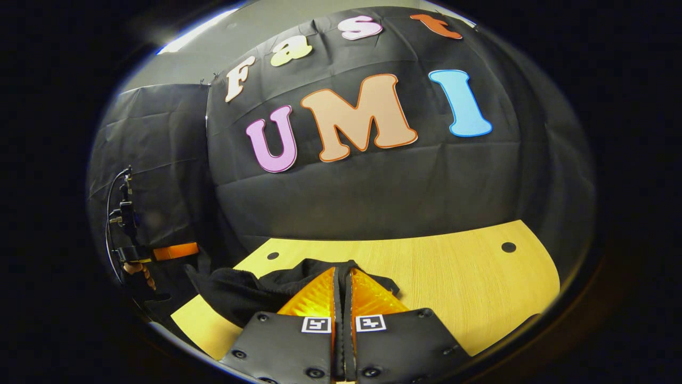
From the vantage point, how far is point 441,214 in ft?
1.820

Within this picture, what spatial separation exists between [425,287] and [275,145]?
781 millimetres

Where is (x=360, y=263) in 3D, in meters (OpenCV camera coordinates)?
(0.074, 0.194, 0.527)

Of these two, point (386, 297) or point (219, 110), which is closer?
point (386, 297)

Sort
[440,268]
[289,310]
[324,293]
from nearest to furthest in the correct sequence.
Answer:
[289,310]
[324,293]
[440,268]

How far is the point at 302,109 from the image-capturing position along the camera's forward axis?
569 millimetres

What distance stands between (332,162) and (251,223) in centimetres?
60.1

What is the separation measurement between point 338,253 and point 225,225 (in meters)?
0.821

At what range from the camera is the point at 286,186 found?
2.382 ft

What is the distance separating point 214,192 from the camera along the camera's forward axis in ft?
3.009

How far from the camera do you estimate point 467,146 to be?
0.439m

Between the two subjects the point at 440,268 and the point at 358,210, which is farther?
the point at 358,210

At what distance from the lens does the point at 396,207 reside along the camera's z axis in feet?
1.987

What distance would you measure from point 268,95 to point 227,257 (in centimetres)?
110.8

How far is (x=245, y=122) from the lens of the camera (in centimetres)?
66.7

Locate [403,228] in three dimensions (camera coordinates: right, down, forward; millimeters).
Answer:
(245, 84, 625)

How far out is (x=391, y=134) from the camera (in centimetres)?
51.5

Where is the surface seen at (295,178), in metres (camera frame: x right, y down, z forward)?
(-0.170, -0.138, 0.698)

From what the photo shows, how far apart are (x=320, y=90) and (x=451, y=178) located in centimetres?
59.1

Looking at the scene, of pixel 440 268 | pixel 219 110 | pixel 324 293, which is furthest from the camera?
pixel 219 110

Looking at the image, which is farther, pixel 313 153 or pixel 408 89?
pixel 313 153

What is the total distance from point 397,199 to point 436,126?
0.325 m

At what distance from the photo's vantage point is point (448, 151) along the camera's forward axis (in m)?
0.472
